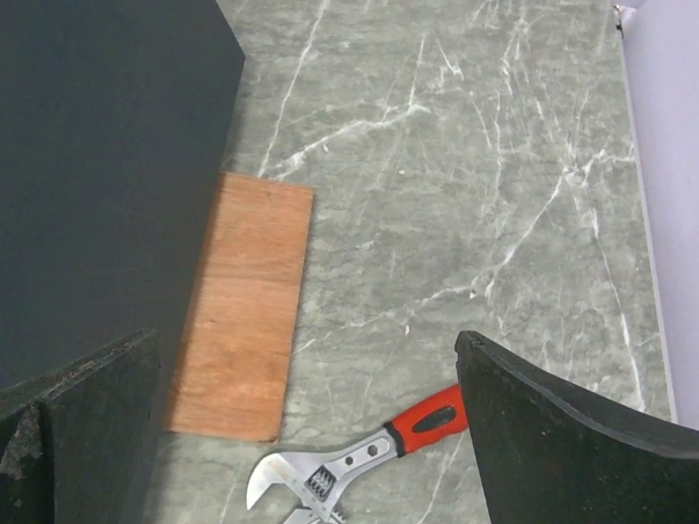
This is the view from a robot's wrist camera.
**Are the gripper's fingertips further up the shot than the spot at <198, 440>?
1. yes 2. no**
1.

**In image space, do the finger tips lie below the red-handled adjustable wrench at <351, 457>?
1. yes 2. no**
2.

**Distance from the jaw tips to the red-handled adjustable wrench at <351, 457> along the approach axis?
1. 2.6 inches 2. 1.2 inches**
1.

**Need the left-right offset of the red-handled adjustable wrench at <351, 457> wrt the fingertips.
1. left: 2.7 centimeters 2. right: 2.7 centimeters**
2.

